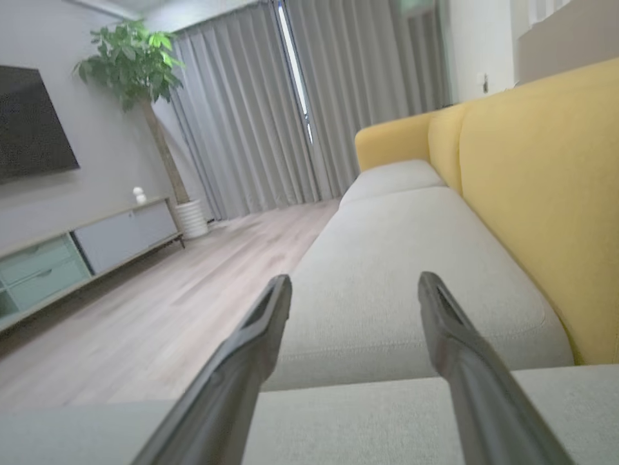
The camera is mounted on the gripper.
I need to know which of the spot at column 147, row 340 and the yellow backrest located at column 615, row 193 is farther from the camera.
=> spot at column 147, row 340
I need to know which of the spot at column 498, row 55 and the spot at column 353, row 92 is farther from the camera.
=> spot at column 353, row 92
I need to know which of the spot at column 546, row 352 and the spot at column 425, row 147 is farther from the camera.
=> spot at column 425, row 147
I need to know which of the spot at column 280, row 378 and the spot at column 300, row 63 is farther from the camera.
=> spot at column 300, row 63
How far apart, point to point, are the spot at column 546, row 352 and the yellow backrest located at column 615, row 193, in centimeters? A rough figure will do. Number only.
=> 24
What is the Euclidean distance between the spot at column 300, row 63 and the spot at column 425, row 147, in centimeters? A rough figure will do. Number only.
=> 173
